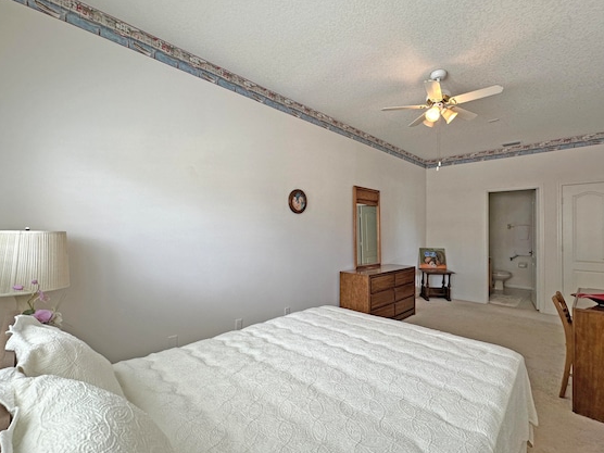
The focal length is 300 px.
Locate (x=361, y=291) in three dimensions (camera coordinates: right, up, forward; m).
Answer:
(0.76, -0.82, 3.75)

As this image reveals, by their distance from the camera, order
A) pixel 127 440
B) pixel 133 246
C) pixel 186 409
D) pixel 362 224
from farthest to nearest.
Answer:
1. pixel 362 224
2. pixel 133 246
3. pixel 186 409
4. pixel 127 440

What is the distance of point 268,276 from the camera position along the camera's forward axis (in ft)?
10.4

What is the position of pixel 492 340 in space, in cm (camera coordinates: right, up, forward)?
(232, -138, 352)

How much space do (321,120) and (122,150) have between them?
2308 mm

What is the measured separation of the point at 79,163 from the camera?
209 centimetres

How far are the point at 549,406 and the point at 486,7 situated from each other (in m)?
2.92

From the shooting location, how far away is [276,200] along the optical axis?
10.7 feet

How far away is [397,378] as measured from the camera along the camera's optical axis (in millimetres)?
1379

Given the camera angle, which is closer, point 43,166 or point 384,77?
point 43,166

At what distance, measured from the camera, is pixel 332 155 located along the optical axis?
395cm

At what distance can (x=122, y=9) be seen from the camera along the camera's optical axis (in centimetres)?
209

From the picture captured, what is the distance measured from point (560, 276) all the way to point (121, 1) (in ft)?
20.6

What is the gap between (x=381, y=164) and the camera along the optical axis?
4782 millimetres

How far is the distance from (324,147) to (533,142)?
11.7 feet

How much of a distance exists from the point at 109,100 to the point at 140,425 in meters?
2.25

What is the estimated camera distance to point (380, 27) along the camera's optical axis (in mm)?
2076

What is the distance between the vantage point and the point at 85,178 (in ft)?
6.92

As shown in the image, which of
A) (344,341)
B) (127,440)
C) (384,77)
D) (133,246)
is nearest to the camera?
(127,440)

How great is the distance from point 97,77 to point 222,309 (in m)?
2.03

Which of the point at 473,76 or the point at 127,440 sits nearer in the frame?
the point at 127,440

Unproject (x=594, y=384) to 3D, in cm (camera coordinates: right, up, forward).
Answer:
(213, -114, 207)

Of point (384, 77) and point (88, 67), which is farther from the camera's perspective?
point (384, 77)
